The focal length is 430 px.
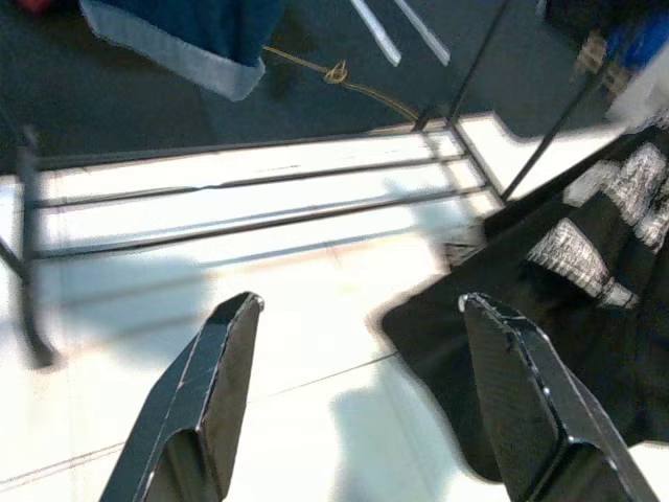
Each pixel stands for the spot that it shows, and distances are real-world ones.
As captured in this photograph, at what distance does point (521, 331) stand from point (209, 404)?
6.2cm

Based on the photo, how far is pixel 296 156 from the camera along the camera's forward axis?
3.608 ft

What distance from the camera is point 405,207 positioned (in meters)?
1.103

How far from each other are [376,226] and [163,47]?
0.742 m

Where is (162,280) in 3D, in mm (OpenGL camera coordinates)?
(-342, -60, -829)

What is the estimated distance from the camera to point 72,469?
62.8 cm

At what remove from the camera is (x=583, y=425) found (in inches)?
2.71

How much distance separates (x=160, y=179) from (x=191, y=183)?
6.8cm

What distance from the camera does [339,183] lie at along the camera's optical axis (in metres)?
1.088

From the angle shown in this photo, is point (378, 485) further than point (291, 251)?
No

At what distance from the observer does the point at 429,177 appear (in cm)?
118.0

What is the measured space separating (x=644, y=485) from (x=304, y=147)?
1.106m

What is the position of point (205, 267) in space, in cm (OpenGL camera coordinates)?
(-27.0, -3.5, -86.6)

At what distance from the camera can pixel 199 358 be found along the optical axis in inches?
3.11

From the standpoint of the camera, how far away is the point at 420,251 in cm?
103.2

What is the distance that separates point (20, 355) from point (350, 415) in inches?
22.46

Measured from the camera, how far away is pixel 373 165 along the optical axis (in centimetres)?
108.9

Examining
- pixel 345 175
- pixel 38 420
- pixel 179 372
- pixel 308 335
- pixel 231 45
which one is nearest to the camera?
pixel 179 372

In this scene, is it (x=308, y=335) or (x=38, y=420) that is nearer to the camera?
(x=38, y=420)

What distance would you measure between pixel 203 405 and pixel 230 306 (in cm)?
3.1

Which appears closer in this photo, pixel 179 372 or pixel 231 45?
pixel 179 372

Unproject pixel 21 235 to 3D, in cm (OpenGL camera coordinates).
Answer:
(-51.6, 2.3, -68.9)

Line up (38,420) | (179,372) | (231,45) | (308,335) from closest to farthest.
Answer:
(179,372)
(231,45)
(38,420)
(308,335)
